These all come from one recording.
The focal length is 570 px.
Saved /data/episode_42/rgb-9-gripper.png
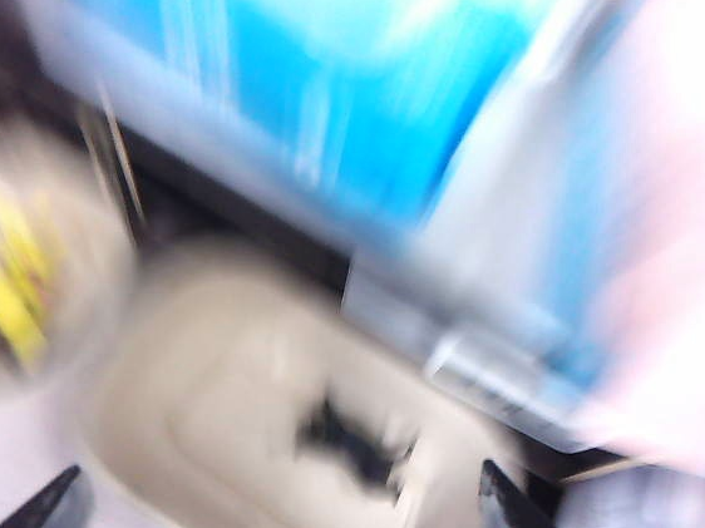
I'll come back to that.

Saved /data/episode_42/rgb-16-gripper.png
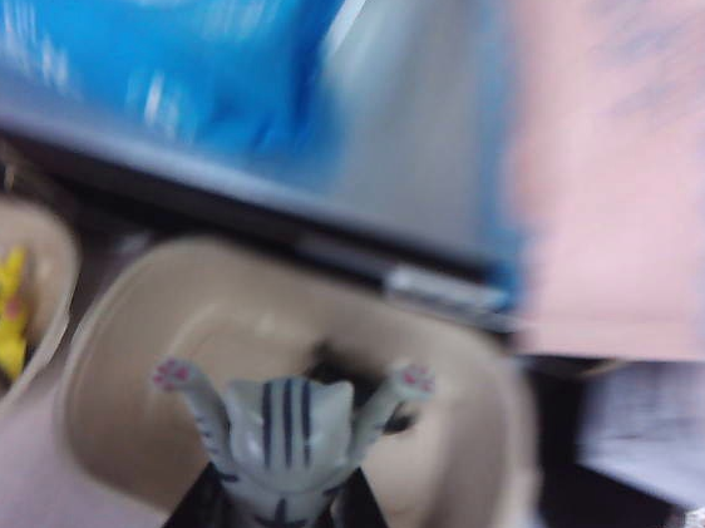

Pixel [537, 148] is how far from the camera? Pixel [537, 148] sits 139 mm from the camera.
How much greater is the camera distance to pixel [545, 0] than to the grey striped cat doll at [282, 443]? The depth of pixel [545, 0] exceeds that of the grey striped cat doll at [282, 443] by 56 mm.
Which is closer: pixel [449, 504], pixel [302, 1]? In the comparison between pixel [449, 504] and pixel [302, 1], the closer to the camera is pixel [302, 1].
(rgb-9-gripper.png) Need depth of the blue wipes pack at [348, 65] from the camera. Seen from the camera, the blue wipes pack at [348, 65] lies at a depth of 187 mm.
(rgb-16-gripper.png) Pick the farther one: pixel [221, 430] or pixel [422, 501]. Of the two, pixel [221, 430] and pixel [422, 501], the farther is pixel [422, 501].
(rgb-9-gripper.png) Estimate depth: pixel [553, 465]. Pixel [553, 465] has a depth from the camera of 267 mm.
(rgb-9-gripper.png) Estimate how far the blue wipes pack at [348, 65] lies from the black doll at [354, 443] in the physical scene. Going straight from the black doll at [354, 443] to the blue wipes pack at [348, 65] covers 184 mm.
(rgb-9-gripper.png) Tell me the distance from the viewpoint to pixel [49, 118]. In camera coordinates, pixel [49, 118] has a depth of 253 mm.
